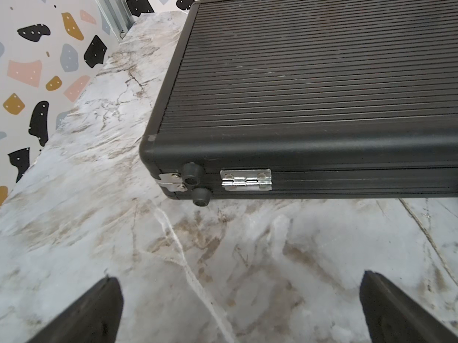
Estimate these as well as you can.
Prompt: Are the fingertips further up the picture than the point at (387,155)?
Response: no

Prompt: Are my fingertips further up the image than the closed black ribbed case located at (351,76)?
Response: no

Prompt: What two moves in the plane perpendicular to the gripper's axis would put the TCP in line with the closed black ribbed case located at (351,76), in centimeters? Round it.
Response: 8 centimeters to the right; 5 centimeters up

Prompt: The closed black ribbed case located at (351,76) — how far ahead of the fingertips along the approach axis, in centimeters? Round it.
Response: 11 centimeters

